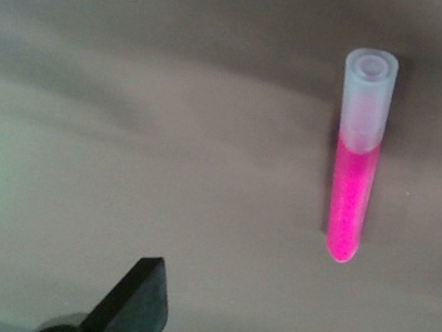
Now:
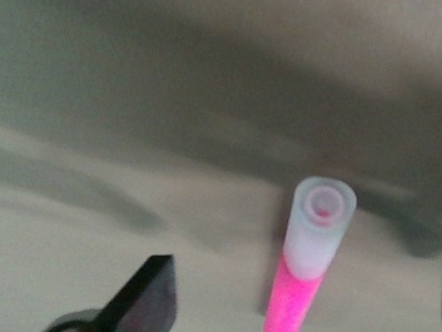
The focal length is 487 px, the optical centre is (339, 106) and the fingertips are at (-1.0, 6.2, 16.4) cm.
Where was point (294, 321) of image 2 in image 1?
[355, 215]
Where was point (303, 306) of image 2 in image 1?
[362, 192]
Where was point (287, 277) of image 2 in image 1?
[344, 156]
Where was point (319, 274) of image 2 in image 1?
[374, 145]
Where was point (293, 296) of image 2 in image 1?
[351, 177]
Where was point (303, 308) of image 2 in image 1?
[362, 196]
